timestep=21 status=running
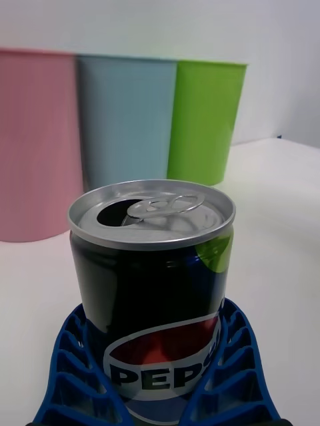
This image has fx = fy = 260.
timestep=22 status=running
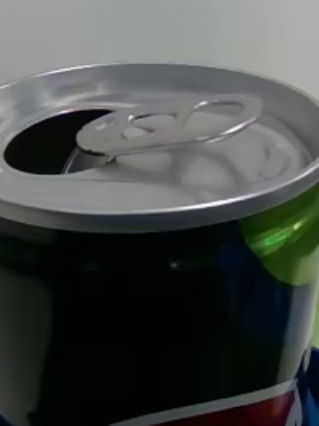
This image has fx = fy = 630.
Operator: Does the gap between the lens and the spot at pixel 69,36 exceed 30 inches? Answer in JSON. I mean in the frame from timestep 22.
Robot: {"result": false}
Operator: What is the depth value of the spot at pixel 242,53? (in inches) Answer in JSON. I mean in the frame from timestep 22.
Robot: {"result_in": 23.4}
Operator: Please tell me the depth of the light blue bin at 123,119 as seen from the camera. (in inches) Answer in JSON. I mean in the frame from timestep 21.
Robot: {"result_in": 14.4}
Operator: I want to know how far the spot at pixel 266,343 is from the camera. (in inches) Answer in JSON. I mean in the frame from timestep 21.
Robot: {"result_in": 9.3}
